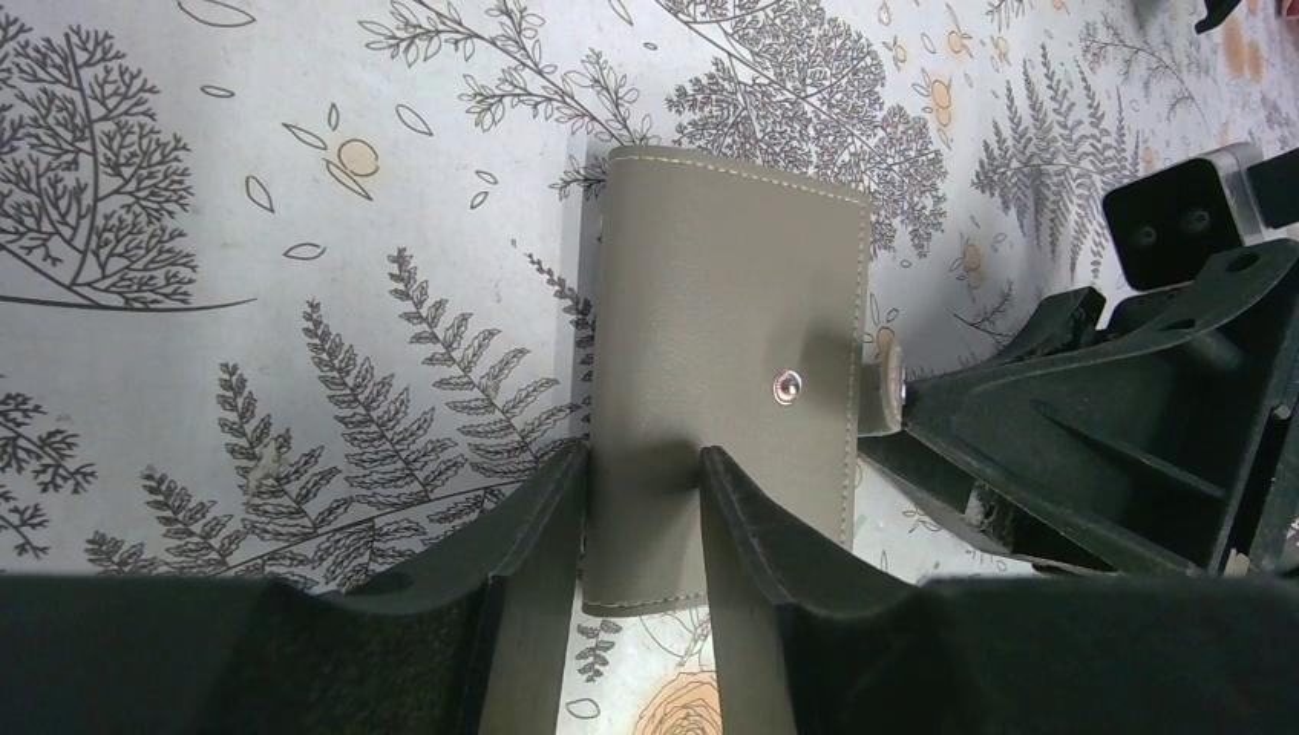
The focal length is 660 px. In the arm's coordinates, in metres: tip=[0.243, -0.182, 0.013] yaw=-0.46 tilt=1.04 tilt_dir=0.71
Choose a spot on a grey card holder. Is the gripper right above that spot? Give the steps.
Grey card holder: pixel (732, 251)
Where the gripper would land: (643, 457)
Error right in the picture ≈ 0.018 m
Error up in the picture ≈ 0.048 m
Picture right, in the arm's axes = (cos(yaw), sin(yaw)) = (cos(-0.46), sin(-0.46)) = (0.896, -0.444)
Picture up, in the arm's axes = (-sin(yaw), cos(yaw)) = (0.444, 0.896)
Move = error right · picture right + error up · picture up = 0.018 · (0.896, -0.444) + 0.048 · (0.444, 0.896) = (0.037, 0.035) m
New position = tip + move = (0.243, -0.182) + (0.037, 0.035) = (0.280, -0.147) m
Length of the move = √(0.037² + 0.035²) = 0.051 m
Lined up (within 0.02 m)? 0.051 ≥ 0.02, so no
